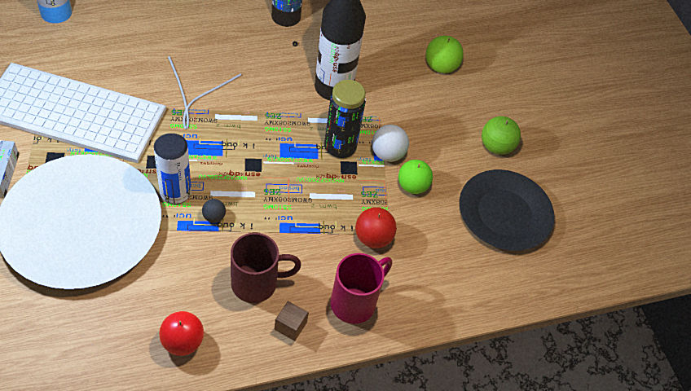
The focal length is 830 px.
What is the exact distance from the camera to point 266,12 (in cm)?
169.4

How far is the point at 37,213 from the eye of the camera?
1368 millimetres

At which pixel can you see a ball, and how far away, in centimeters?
[213,210], 136.9 centimeters

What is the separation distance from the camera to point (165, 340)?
122.2cm

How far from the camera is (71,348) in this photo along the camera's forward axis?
1249 mm

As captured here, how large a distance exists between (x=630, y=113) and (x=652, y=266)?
0.350 meters

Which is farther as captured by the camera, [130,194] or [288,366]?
[130,194]

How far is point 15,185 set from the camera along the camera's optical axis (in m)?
1.372

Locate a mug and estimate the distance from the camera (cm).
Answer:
(256, 260), 135.1 cm

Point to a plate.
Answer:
(506, 209)

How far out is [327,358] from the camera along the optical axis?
50.56 inches

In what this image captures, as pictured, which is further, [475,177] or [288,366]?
[475,177]

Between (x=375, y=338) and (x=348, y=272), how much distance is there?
112mm

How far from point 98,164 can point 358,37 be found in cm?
50.1

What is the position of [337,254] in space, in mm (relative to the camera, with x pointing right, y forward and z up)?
(-13, 1390, -99)

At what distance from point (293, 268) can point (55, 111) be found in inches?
20.92

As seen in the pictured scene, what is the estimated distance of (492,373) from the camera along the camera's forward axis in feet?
6.576

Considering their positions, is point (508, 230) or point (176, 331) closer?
point (176, 331)

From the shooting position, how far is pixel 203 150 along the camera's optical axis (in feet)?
4.859

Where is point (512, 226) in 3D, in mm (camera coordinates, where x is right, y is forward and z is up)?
(292, 1455, -55)
